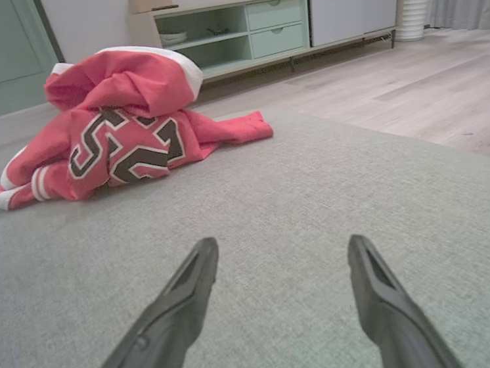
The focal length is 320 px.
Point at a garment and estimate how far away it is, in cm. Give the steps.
Location: (123, 134)
Edges: (96, 54), (133, 181)
Size in pixels = √((133 - 96)² + (181 - 54)²) = 132 px
Real size ≈ 11.1 cm
Depth = focal length · real size / size in pixels = 320 · 11.1 / 132 = 26.9 cm
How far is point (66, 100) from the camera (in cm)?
29.4
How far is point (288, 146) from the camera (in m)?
0.341
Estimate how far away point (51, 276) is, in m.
0.217
